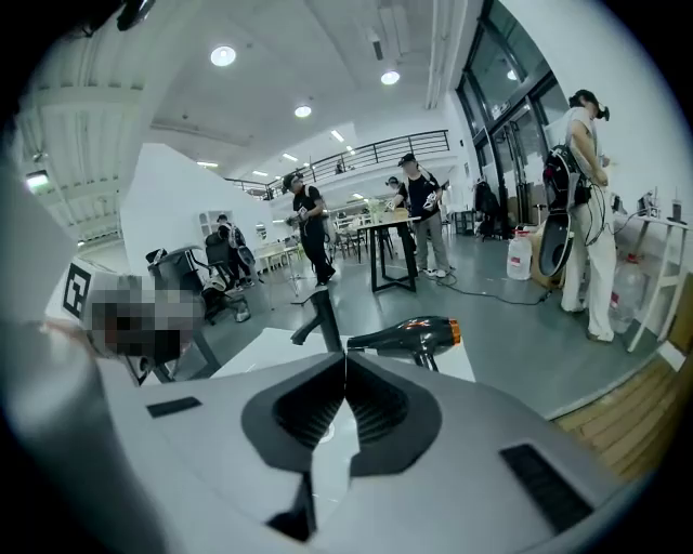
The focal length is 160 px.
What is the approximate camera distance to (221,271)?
1.823 meters

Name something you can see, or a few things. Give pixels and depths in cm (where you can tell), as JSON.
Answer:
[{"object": "black faucet", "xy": [323, 315], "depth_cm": 33.6}, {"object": "table", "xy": [379, 225]}, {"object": "black hair dryer", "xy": [417, 333]}, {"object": "white sink counter", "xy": [256, 353], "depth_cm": 42.7}]

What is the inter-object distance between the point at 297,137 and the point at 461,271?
7986 millimetres

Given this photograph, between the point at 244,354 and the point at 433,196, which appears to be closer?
the point at 244,354

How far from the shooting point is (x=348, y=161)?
5647 mm

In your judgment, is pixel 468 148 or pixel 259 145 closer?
pixel 468 148

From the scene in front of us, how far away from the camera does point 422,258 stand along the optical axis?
2084 millimetres

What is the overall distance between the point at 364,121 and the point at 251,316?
7.411 metres

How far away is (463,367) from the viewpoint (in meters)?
0.242

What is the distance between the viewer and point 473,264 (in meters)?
1.999

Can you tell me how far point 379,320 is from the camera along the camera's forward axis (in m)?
1.290

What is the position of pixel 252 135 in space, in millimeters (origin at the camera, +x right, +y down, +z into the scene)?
(-4046, -5810, 5120)

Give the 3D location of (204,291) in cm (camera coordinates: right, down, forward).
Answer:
(-183.8, 27.4, 166.5)

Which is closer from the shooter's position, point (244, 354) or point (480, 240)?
point (244, 354)

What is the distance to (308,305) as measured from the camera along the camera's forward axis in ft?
6.012

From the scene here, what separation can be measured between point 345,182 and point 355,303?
18.837 feet

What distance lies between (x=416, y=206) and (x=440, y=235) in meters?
0.462

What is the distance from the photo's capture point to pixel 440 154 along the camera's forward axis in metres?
4.316
